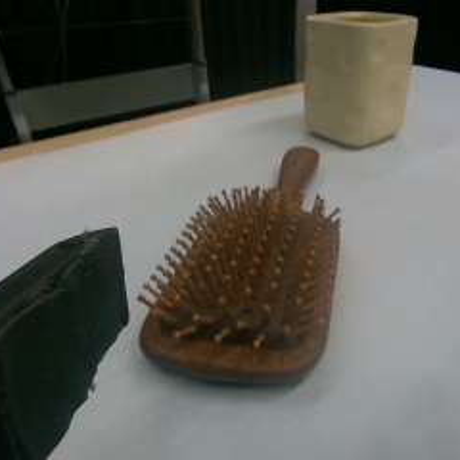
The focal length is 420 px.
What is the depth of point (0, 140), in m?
1.543
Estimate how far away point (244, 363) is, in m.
0.166
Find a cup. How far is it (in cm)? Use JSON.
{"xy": [359, 75], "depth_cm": 35.8}
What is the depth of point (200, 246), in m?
0.206
